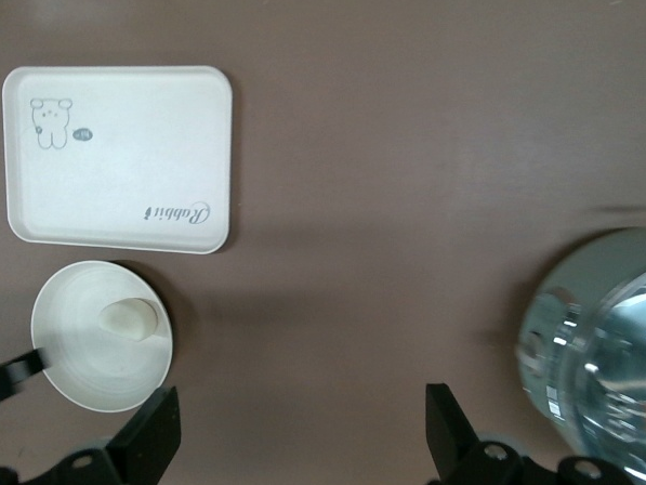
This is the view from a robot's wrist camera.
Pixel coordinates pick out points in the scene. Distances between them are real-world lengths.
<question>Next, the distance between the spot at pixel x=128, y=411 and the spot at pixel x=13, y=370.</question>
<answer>14.5 cm</answer>
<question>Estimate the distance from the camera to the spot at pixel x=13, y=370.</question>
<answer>50.2 cm</answer>
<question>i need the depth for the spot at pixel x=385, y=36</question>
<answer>45.4 cm</answer>
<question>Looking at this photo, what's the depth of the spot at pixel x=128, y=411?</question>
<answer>56.5 cm</answer>
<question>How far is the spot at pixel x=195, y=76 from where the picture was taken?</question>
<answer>49.3 cm</answer>
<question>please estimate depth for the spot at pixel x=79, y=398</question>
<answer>55.4 cm</answer>
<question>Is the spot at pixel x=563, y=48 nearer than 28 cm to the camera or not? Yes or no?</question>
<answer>no</answer>
